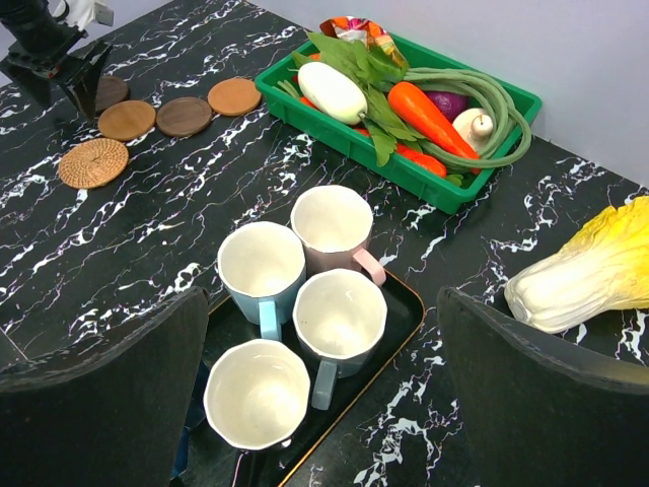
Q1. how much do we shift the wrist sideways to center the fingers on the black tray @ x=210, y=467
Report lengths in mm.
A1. Left 113 millimetres.

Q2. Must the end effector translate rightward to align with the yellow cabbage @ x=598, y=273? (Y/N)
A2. Y.

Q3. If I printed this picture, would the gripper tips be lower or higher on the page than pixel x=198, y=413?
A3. Higher.

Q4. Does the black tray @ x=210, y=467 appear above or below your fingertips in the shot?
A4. Below.

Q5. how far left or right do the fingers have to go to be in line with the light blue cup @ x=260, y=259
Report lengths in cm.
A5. Left 6.6 centimetres.

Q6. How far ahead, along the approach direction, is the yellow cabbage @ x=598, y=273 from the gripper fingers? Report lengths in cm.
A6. About 16.5 centimetres.

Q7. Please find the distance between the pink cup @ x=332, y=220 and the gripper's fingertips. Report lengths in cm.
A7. About 28.0 centimetres.

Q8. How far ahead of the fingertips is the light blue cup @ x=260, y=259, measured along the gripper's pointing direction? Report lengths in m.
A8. About 0.169 metres.

